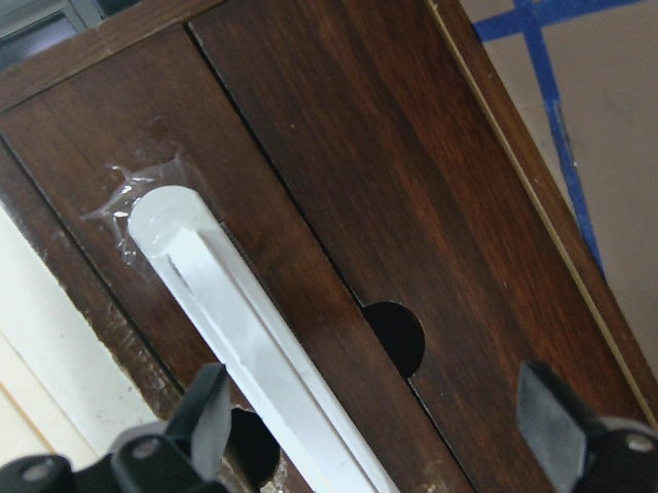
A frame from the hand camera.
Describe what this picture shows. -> A gripper's dark fingers reach in at the bottom of a view of dark brown wooden furniture with round cutouts, a long white bar attached to it, and blue tape on a tan surface to the right.
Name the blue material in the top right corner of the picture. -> Strips of blue tape
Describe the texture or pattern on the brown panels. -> They have a dark reddish-brown wood grain with streaks running along their length.
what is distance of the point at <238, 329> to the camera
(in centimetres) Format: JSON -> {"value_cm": 16.7}
